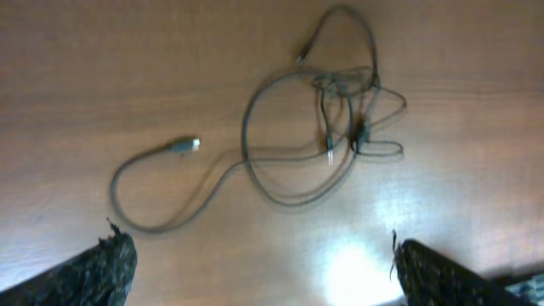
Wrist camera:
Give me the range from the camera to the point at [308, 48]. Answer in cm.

Around 33 centimeters.

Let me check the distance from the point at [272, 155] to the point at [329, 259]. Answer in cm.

18 centimeters or so.

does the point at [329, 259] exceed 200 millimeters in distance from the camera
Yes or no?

yes

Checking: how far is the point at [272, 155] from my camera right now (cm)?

About 35 centimeters from the camera.

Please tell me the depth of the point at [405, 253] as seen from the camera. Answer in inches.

Its depth is about 4 inches.

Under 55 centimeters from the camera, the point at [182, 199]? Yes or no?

yes

